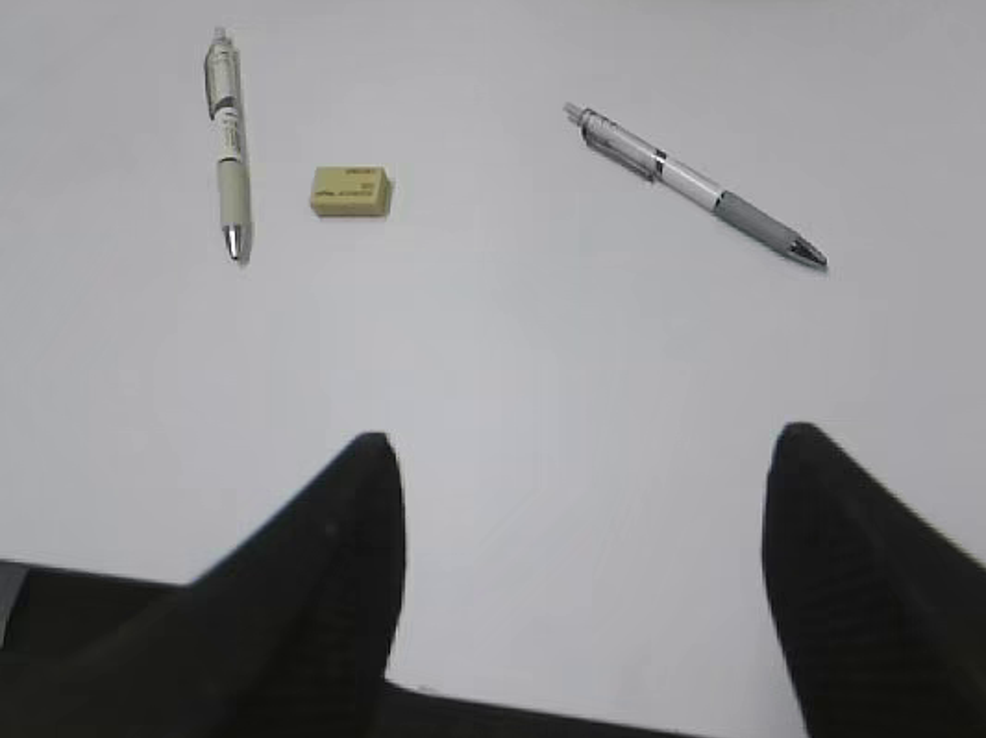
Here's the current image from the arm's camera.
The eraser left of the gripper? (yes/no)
Yes.
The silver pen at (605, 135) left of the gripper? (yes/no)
No.
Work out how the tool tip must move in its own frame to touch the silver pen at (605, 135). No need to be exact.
It's 0.02 m right, 0.03 m down and 0.32 m forward.
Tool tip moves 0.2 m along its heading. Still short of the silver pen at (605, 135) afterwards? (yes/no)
Yes.
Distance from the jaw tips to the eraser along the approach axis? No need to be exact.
0.31 m in the pointing direction.
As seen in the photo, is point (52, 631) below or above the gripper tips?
In the photo, point (52, 631) is below the gripper tips.
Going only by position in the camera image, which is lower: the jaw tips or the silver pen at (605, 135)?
In the camera image, the jaw tips appear lower than the silver pen at (605, 135).
